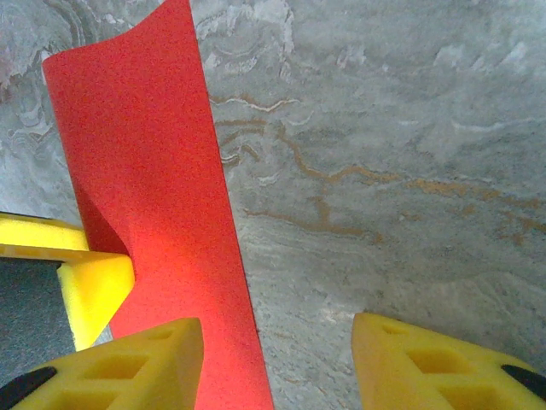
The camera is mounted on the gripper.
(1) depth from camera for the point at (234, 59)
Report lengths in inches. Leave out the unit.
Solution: 4.2
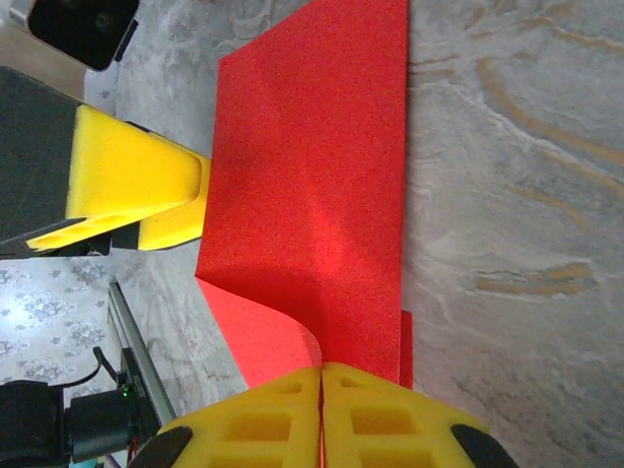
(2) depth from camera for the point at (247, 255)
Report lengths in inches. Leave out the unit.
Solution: 6.1
